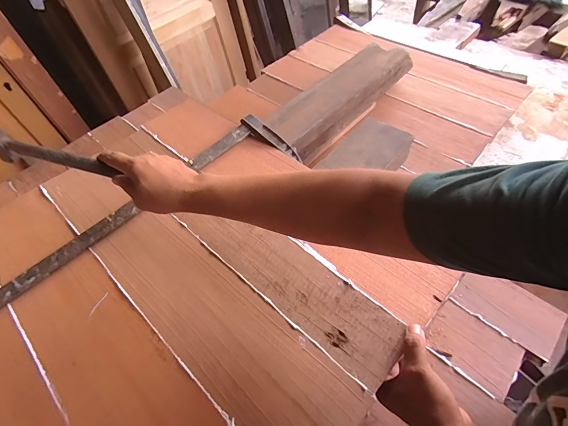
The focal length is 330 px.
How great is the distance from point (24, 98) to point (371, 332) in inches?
74.53

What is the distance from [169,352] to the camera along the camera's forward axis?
0.432m

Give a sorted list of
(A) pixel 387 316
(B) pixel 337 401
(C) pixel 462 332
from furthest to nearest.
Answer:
(C) pixel 462 332 → (A) pixel 387 316 → (B) pixel 337 401

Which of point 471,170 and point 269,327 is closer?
point 471,170

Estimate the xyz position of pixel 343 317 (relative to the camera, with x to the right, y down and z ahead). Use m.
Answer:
(0.081, 0.142, 0.442)

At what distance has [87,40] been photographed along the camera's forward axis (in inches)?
58.33

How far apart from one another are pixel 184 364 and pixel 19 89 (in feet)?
5.739

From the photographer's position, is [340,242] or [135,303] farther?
[135,303]

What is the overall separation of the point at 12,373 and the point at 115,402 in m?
0.156

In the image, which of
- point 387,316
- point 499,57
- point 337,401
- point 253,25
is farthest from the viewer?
point 253,25

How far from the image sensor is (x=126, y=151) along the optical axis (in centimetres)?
68.6

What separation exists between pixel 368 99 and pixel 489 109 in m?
0.329

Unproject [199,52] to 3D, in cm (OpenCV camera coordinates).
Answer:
(-47.5, -90.3, 183.8)

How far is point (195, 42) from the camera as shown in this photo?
5.905 ft

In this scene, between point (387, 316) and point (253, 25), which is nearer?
point (387, 316)

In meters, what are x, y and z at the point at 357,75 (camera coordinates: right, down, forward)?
(0.192, -0.360, 0.850)

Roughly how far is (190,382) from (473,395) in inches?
16.27

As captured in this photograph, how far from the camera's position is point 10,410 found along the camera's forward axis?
40.5 centimetres

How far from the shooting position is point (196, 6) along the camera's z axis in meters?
1.728

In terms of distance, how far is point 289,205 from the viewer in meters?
0.391

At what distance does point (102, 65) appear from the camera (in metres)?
1.554

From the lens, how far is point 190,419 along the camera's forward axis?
1.253 ft

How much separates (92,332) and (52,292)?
0.351 feet
